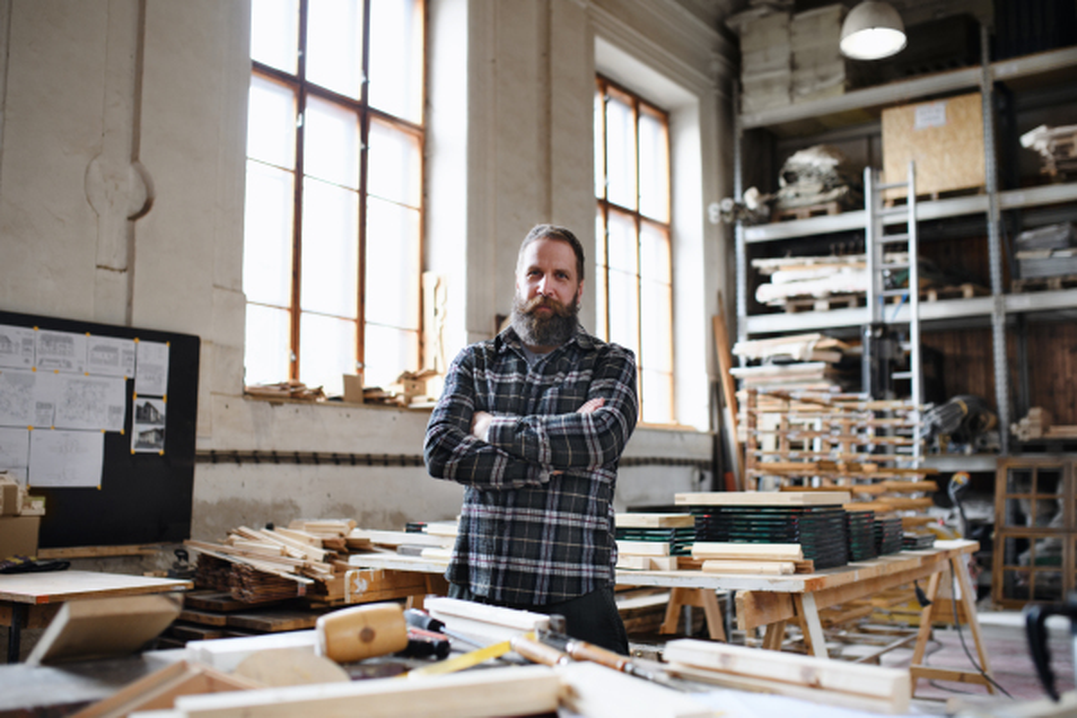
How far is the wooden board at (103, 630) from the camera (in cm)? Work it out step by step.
Opposite edges: (26, 663), (180, 606)
True size ~ 26.6 cm
Size in the image = sqrt((180 - 26)**2 + (663 - 606)**2) = 164 px
Focal length ~ 930 px
Depth = focal length * true size / size in the image = 930 * 26.6 / 164 = 150.8 cm
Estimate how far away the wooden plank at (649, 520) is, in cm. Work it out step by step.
Opposite edges: (615, 520), (694, 521)
True size ~ 30.0 cm
Size in the image = sqrt((694 - 615)**2 + (521 - 520)**2) = 79 px
Depth = focal length * true size / size in the image = 930 * 30.0 / 79 = 353.2 cm
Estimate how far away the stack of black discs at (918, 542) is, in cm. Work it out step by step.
Opposite edges: (901, 539), (935, 540)
True size ~ 16.4 cm
Size in the image = sqrt((935 - 901)**2 + (540 - 539)**2) = 34 px
Depth = focal length * true size / size in the image = 930 * 16.4 / 34 = 448.6 cm
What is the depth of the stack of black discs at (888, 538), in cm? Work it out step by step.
Opposite edges: (888, 517), (888, 554)
True size ~ 16.5 cm
Size in the image = 554 - 517 = 37 px
Depth = focal length * true size / size in the image = 930 * 16.5 / 37 = 414.7 cm
